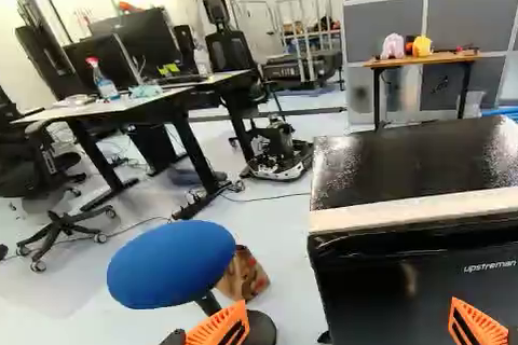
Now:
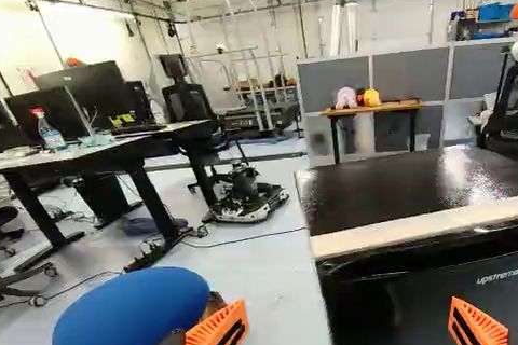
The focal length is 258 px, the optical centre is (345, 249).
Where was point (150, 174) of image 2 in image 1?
[194, 125]
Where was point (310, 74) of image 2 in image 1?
[356, 18]
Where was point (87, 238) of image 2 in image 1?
[141, 185]
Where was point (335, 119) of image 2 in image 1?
[378, 71]
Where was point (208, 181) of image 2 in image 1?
[247, 136]
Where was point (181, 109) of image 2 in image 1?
[223, 58]
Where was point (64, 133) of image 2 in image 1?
[116, 82]
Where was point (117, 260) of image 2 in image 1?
[166, 207]
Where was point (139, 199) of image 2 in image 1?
[184, 151]
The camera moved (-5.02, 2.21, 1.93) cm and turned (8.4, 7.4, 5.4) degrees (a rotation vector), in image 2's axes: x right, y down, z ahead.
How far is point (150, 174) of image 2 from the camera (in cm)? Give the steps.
Match in image 1: (194, 125)
Lens distortion: small
Without the rotation = (194, 125) rotated by (-8.4, -7.4, -5.4) degrees = (146, 176)
Disparity in x = 146 − 150 = -4 px, too small to triangulate
Depth by eye ≈ 403.9 cm
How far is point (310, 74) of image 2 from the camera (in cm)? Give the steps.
Match in image 1: (356, 18)
Lens distortion: small
Without the rotation = (356, 18) rotated by (-8.4, -7.4, -5.4) degrees = (305, 79)
Disparity in x = 305 − 310 = -5 px, too small to triangulate
Depth by eye ≈ 259.9 cm
